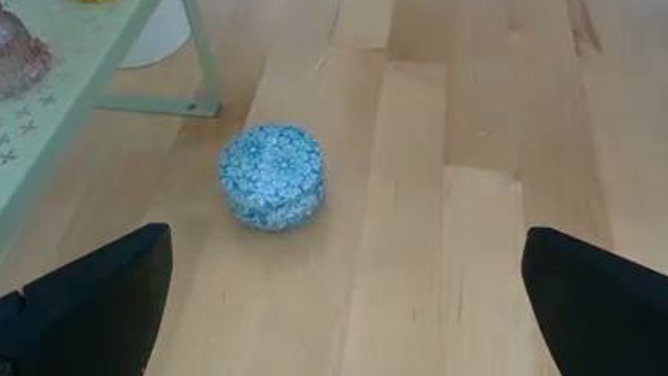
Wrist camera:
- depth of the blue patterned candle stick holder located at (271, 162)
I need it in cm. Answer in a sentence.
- The blue patterned candle stick holder located at (271, 162) appears at a camera distance of 32.4cm.
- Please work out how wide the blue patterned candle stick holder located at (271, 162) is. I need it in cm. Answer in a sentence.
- The blue patterned candle stick holder located at (271, 162) is approximately 6.0cm in width.
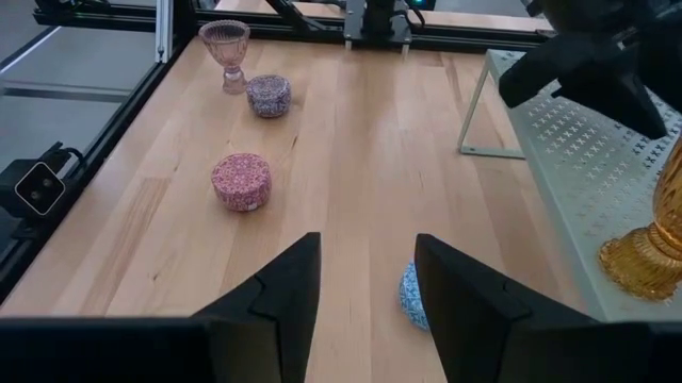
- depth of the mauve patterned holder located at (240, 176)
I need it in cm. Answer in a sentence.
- The mauve patterned holder located at (240, 176) appears at a camera distance of 36.9cm.
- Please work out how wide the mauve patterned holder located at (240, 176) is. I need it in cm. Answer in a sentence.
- The mauve patterned holder located at (240, 176) is approximately 5.8cm in width.
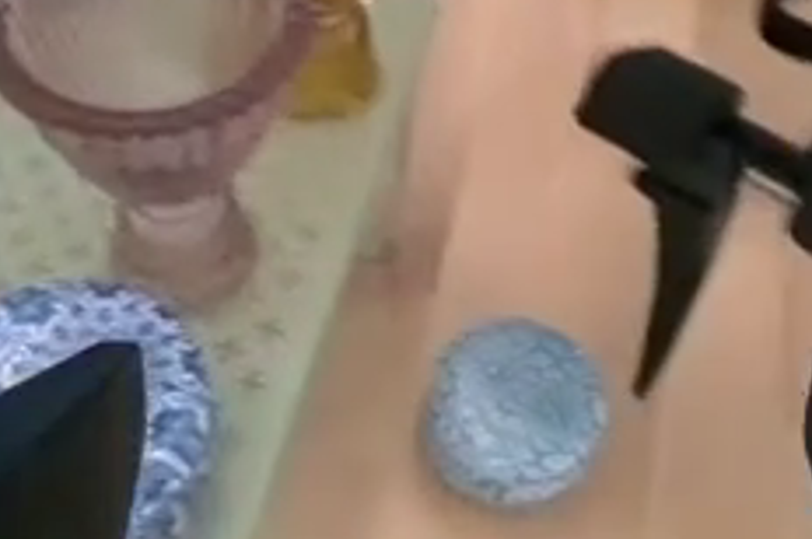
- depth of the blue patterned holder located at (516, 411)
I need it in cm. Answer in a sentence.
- The blue patterned holder located at (516, 411) appears at a camera distance of 38.3cm.
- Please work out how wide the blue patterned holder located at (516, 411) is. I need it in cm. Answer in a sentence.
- The blue patterned holder located at (516, 411) is approximately 6.1cm in width.
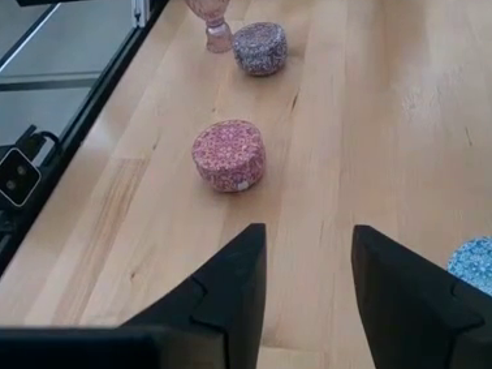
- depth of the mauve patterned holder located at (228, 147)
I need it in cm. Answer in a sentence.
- The mauve patterned holder located at (228, 147) appears at a camera distance of 36.1cm.
